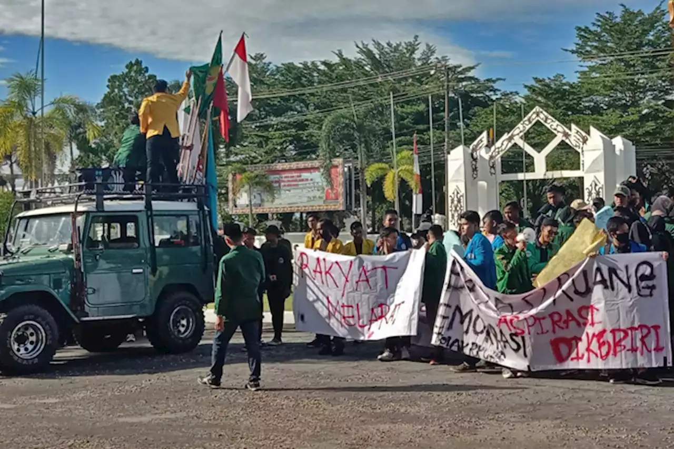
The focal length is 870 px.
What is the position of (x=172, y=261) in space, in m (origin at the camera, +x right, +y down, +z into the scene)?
(-2.30, 0.52, 12.17)

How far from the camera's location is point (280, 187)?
52500mm

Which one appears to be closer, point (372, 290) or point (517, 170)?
point (372, 290)

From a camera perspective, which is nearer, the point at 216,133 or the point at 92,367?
the point at 92,367

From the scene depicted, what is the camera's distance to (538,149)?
52.4 meters

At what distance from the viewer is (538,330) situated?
933 centimetres

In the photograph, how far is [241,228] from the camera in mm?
9797

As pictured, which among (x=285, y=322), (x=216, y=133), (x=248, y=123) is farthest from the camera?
(x=248, y=123)

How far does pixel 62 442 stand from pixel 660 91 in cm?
4898

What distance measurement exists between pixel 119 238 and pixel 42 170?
21401mm

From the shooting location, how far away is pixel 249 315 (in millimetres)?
9016

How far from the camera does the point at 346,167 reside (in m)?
51.9

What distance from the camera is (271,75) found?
66500 mm

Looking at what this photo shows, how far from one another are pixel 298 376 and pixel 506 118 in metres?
47.4

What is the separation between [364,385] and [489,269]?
2027mm

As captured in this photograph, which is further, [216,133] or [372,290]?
[216,133]

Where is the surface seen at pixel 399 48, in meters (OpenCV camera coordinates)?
(4.73, -13.37, 65.94)

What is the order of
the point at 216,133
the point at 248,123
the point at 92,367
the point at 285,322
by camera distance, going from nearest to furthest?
the point at 92,367
the point at 285,322
the point at 216,133
the point at 248,123

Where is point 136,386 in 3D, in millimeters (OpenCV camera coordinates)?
(-2183, 1762, 9453)

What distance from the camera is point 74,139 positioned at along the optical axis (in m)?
53.9

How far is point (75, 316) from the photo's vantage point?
432 inches

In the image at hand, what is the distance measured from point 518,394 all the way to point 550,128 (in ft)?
81.1

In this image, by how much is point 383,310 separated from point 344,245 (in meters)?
1.52
